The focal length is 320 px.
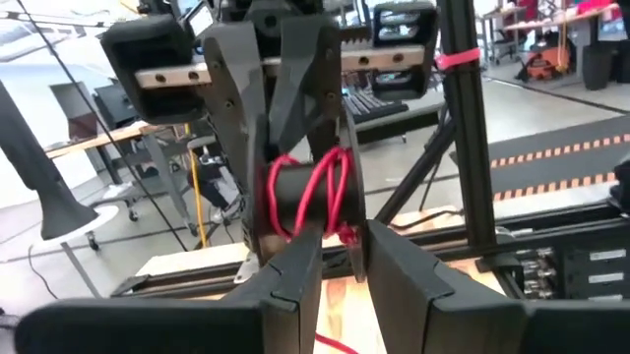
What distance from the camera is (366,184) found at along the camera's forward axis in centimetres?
264.8

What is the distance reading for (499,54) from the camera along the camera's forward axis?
5328 millimetres

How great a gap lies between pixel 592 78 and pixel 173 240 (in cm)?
442.5

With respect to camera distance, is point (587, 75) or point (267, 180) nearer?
point (267, 180)

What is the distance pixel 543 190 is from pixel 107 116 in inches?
154.55

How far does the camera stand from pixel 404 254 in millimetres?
78

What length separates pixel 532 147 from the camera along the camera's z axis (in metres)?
2.46

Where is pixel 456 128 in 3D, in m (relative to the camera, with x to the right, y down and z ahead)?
(0.196, -0.073, 0.449)

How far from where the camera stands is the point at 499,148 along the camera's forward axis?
2.59 metres

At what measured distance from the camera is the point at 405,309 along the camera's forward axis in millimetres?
73

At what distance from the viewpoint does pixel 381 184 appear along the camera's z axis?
8.447 feet

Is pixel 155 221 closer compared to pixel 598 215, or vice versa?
pixel 598 215

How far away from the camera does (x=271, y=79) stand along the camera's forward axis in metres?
0.19

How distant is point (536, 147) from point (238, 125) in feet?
9.39

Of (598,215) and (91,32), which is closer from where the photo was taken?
(598,215)

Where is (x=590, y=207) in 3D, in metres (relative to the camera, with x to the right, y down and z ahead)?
(0.454, 0.047, 0.525)

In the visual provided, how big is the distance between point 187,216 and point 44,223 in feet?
3.52

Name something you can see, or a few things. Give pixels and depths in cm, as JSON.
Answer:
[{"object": "short dark cylinder", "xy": [319, 205], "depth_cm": 11.3}]
